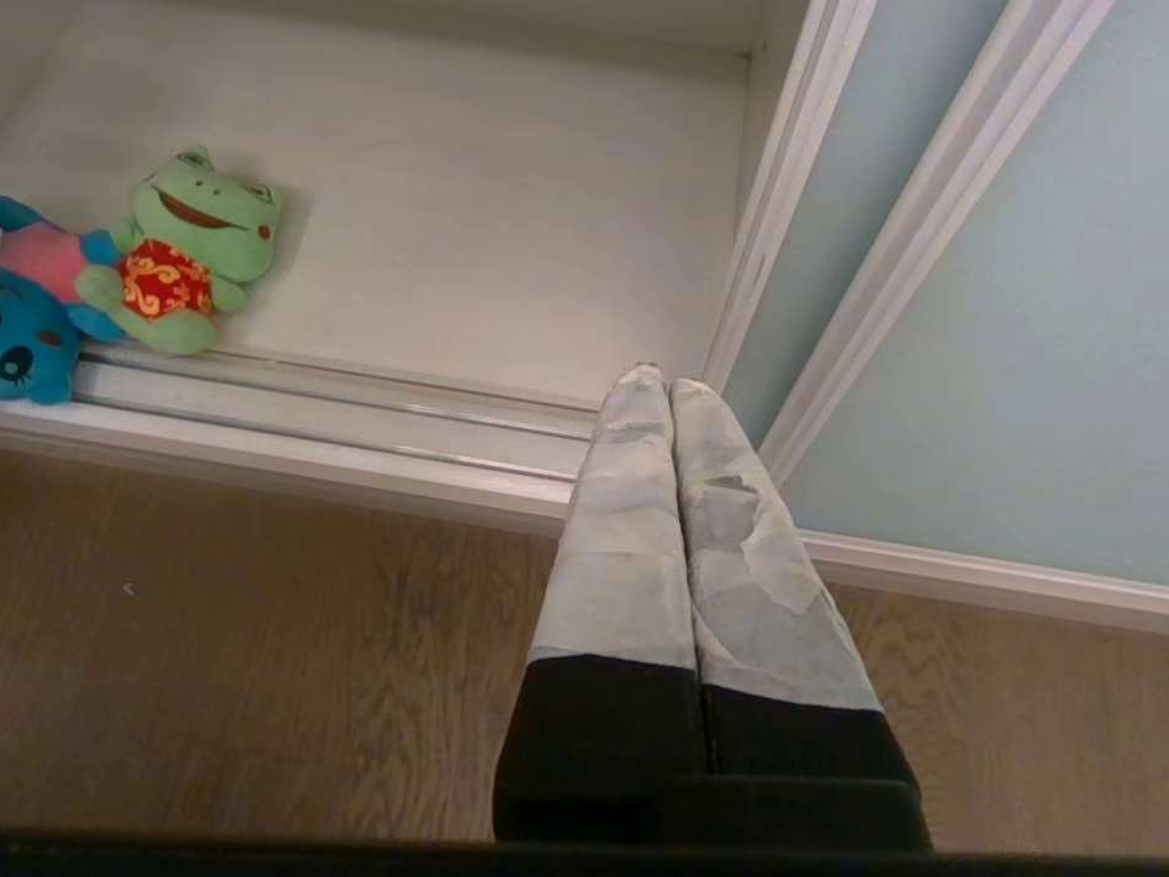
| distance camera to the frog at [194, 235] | 710 millimetres |
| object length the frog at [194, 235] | 172 millimetres |
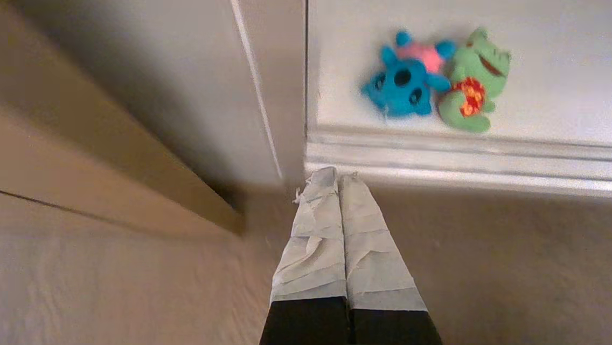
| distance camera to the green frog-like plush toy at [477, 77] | 686 millimetres |
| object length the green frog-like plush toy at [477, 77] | 176 millimetres |
